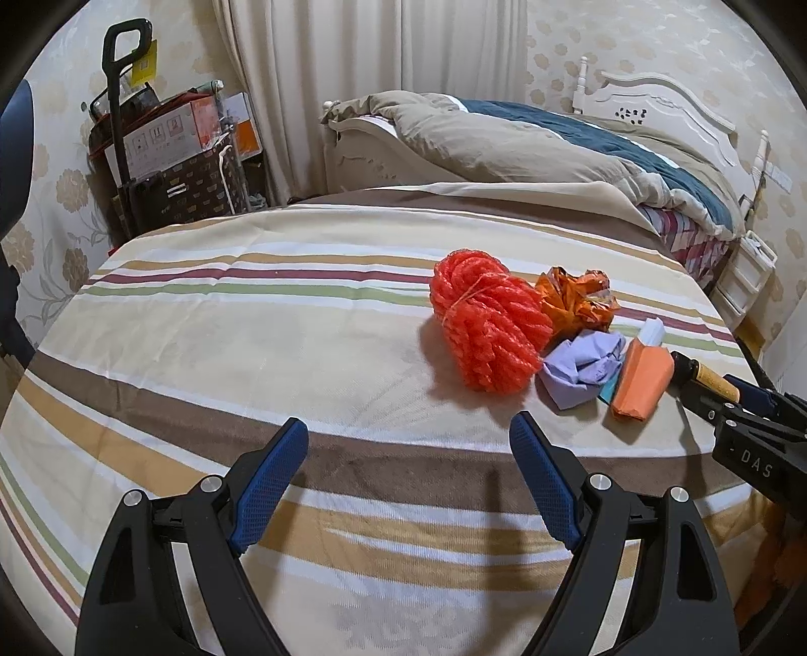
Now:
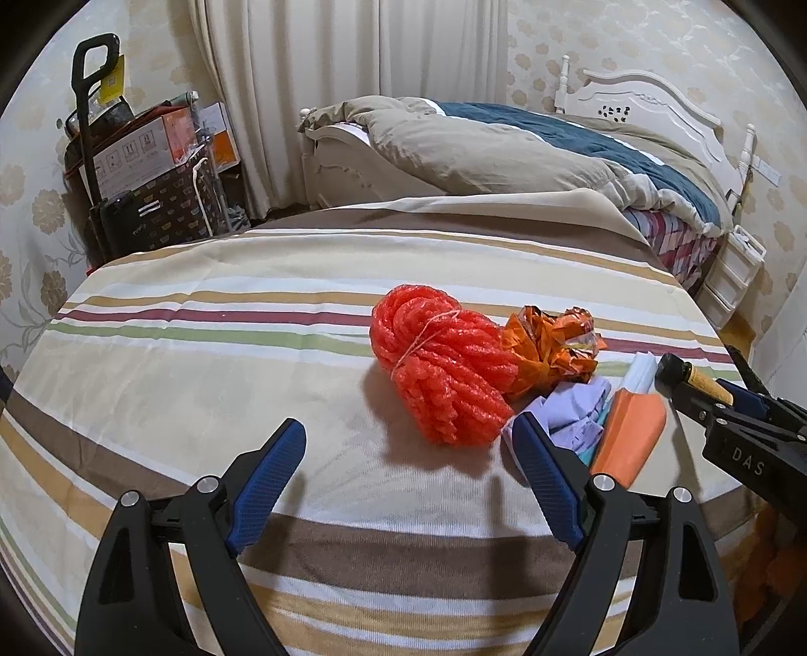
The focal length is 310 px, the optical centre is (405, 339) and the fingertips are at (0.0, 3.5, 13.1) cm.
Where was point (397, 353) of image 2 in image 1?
[451, 300]
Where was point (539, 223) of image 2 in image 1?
[560, 210]
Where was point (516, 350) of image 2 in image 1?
[546, 300]
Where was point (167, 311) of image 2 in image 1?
[215, 270]
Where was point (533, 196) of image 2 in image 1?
[554, 185]
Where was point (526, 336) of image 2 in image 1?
[554, 290]
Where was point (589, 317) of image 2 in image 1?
[606, 277]
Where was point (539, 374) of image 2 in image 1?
[565, 320]
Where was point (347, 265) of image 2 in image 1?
[391, 235]
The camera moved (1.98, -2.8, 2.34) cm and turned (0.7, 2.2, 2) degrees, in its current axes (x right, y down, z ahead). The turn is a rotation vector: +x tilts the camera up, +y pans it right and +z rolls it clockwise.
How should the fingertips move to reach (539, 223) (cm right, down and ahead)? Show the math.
In image 1: (560, 210)
Lens distortion: too large to triangulate
Depth by eye: about 27.0 cm
Right of the camera: about 13.2 cm
Down from the camera: about -11.4 cm
From the fingertips = (right, down, depth) - fingertips = (13.2, -11.4, 27.0) - (0.0, 3.5, 13.1) = (13.2, -14.9, 13.9) cm
Between the fingers? no
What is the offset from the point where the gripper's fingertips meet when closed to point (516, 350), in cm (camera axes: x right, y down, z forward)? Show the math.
In image 1: (546, 300)
Lens distortion: too large to triangulate
Depth by eye: about 14.5 cm
Right of the camera: about 5.5 cm
Down from the camera: about 0.6 cm
From the fingertips = (right, down, depth) - fingertips = (5.5, 0.6, 14.5) - (0.0, 3.5, 13.1) = (5.5, -2.9, 1.4) cm
Between the fingers? no
